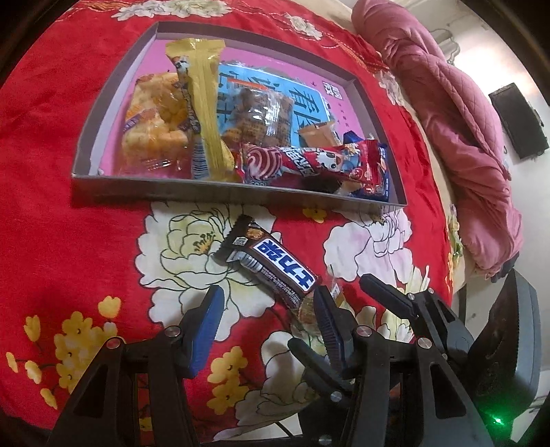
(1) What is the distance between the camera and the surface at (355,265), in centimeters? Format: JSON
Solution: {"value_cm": 19.5}
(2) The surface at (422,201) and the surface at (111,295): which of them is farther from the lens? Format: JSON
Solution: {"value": "surface at (422,201)"}
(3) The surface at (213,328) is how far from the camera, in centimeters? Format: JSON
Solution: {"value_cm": 9.7}
